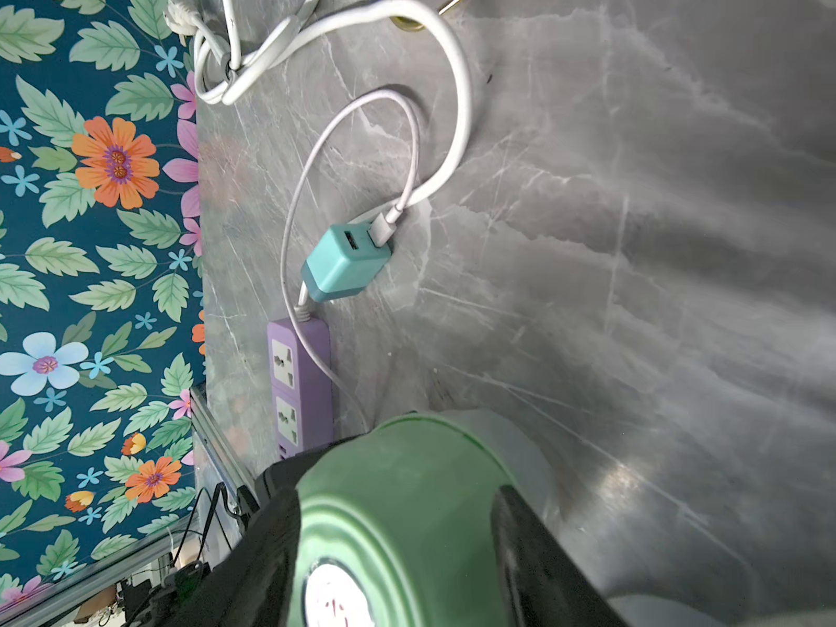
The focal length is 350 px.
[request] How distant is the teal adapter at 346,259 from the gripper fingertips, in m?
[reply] 0.132 m
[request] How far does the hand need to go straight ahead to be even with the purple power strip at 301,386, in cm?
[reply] 16.0 cm
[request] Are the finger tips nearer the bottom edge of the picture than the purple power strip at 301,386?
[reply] Yes
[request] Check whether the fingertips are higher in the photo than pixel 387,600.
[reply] Yes
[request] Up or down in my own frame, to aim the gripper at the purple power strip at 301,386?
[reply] Down
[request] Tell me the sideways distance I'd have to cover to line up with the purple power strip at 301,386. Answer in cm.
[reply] Left 6.8 cm
